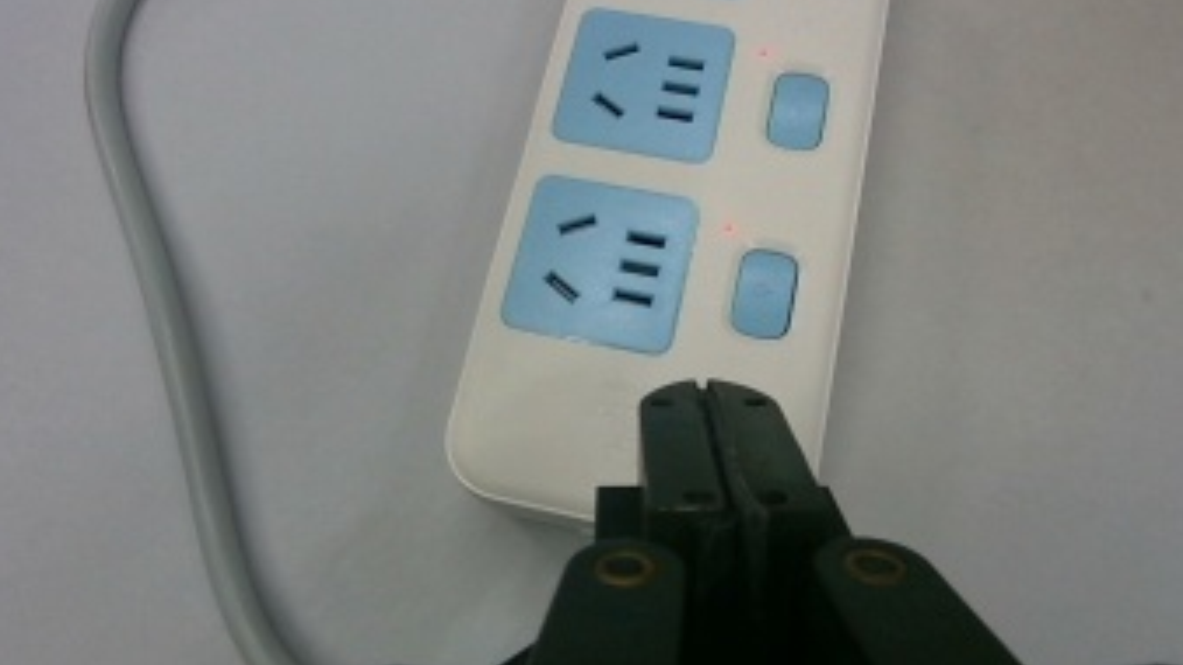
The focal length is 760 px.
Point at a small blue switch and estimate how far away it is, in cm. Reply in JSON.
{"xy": [768, 267], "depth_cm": 15.1}
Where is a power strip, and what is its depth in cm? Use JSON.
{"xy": [673, 260], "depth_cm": 15.1}
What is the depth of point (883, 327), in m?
0.177
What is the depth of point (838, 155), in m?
0.157
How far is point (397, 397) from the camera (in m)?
0.176
